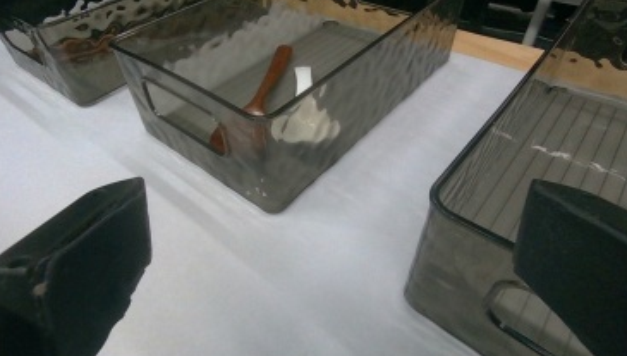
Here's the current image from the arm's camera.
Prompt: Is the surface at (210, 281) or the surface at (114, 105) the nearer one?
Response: The surface at (210, 281)

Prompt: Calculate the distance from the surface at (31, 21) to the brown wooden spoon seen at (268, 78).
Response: 281 millimetres

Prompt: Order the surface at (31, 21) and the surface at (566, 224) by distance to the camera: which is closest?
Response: The surface at (566, 224)

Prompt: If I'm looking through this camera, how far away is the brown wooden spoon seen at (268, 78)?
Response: 326 millimetres

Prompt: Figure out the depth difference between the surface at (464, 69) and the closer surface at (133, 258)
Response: 280 millimetres

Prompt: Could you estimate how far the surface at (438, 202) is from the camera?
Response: 140 millimetres

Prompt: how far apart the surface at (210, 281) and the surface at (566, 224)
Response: 173 millimetres

